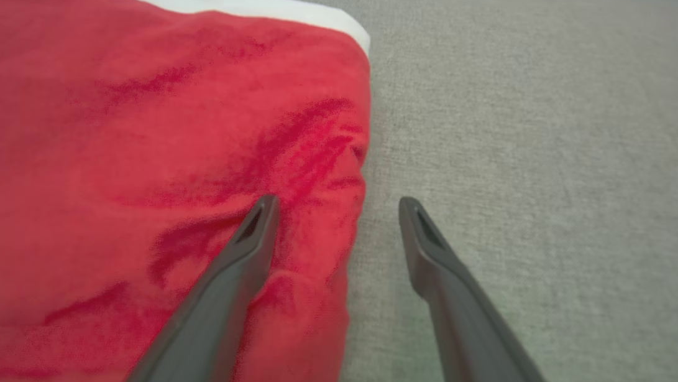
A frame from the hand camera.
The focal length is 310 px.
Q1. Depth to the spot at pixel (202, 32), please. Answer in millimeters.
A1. Roughly 110 mm from the viewpoint.

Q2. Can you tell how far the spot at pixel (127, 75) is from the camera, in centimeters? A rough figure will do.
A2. 10 cm from the camera.

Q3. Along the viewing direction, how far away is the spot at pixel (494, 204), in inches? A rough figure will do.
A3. Estimated at 5 in.

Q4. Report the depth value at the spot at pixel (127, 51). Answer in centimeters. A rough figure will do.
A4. Roughly 10 cm from the viewpoint.

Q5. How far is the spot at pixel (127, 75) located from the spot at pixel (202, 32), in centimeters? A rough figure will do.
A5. Somewhere around 3 cm.

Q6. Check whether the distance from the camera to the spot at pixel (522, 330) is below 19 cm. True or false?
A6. true

